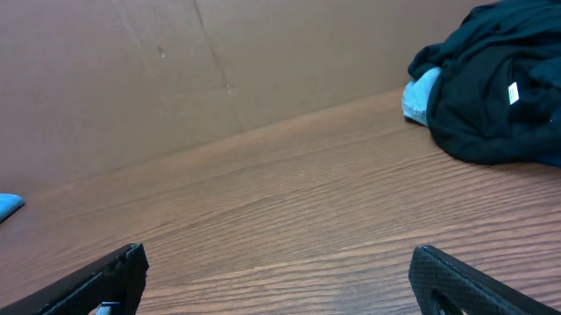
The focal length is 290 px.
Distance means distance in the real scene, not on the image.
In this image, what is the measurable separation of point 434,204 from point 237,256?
23.4 cm

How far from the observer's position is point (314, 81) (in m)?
0.597

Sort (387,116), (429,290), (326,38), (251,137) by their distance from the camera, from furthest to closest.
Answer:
(251,137)
(326,38)
(387,116)
(429,290)

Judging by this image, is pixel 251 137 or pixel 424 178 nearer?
pixel 424 178

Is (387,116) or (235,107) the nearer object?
(387,116)

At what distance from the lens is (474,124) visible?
1.143 feet

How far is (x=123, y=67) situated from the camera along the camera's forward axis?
0.578 meters

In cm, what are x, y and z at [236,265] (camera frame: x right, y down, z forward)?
(-4.9, 12.7, 33.0)

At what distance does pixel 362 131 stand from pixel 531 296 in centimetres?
32.1

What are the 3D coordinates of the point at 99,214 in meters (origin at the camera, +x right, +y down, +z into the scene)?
(-0.333, 0.110, 0.526)

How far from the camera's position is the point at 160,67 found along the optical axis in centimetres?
57.9

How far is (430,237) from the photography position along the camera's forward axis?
284 mm

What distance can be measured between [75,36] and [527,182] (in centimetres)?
75.3

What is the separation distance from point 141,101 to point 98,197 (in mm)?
221

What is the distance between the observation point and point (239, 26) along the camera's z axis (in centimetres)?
54.6

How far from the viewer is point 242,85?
1.966ft

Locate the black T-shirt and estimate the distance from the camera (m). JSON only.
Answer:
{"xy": [491, 104], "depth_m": 0.334}

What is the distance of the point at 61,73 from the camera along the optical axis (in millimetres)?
581
